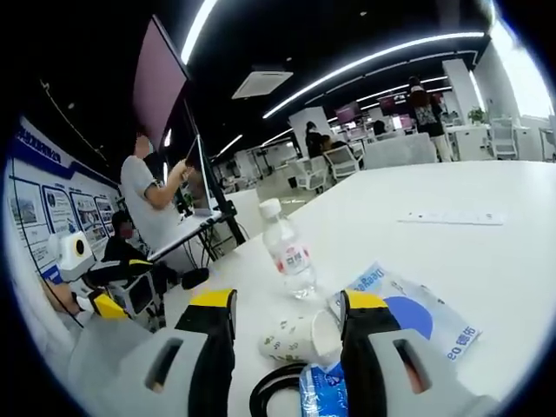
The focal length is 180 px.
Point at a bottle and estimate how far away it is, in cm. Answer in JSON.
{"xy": [288, 252], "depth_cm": 26.5}
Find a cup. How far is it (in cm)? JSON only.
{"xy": [301, 338], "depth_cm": 15.4}
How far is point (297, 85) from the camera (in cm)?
370.1
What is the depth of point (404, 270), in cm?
25.4
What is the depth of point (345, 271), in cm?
32.2
